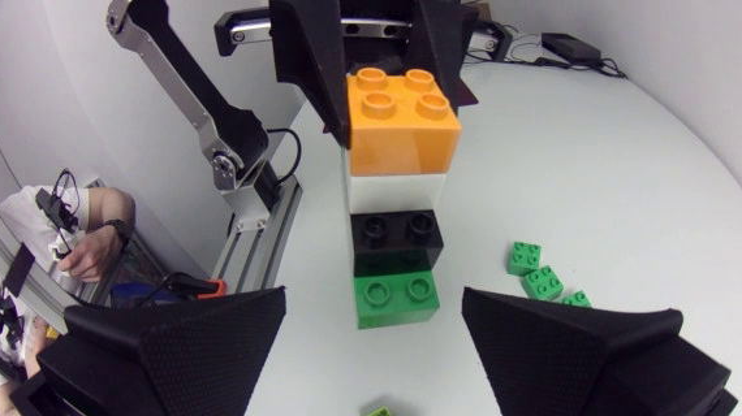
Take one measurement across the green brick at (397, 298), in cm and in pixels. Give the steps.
True size ≈ 3.0 cm
Edges: (355, 303), (436, 295)
Apparent size = √((436 − 355)² + (303 − 295)²) = 81 px
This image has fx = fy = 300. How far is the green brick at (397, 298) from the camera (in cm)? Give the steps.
Depth = focal length × true size ÷ apparent size = 300 × 3.0 ÷ 81 = 11.1 cm
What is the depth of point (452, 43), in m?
0.101
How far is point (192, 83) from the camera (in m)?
0.289
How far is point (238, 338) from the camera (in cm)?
7.4
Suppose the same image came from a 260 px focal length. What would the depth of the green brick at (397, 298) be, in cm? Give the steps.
Depth = focal length × true size ÷ apparent size = 260 × 3.0 ÷ 81 = 9.6 cm
